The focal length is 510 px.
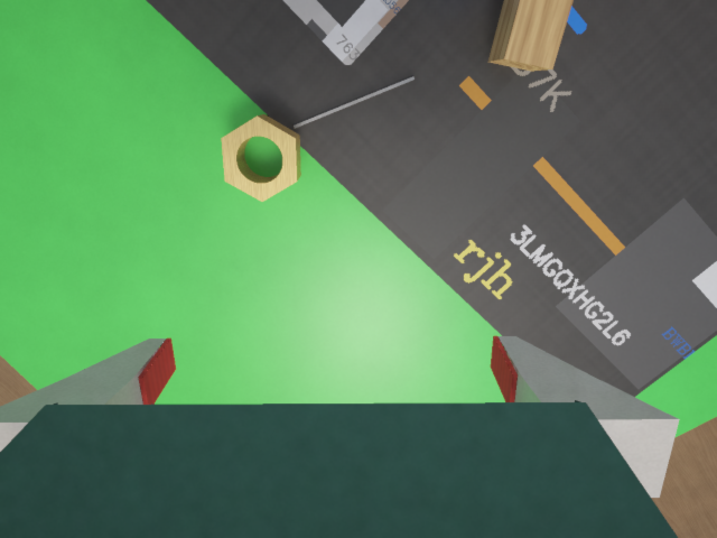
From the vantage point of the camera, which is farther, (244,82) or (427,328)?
(427,328)

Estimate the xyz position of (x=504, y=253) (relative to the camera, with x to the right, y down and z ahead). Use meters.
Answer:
(0.088, -0.009, 0.307)

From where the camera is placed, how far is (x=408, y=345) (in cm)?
33.0

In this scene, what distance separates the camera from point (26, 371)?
337 mm

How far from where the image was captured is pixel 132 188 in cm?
29.6

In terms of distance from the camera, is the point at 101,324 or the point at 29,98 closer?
the point at 29,98

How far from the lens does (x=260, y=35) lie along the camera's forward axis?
0.267 meters

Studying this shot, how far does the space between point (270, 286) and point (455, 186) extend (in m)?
0.126

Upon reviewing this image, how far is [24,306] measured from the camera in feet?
1.053

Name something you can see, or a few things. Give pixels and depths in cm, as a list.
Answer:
- block [530, 34]: 23.8 cm
- nut [243, 172]: 27.6 cm

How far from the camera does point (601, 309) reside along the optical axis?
1.049 ft

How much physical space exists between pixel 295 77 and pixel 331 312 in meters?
0.139

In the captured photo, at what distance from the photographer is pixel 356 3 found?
10.29 inches

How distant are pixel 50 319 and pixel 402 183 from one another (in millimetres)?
236

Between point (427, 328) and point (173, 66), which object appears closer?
point (173, 66)

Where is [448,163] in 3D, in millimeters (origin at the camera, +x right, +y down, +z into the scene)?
(51, -60, 289)

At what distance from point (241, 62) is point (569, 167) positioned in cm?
19.0

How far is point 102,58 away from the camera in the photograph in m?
0.272
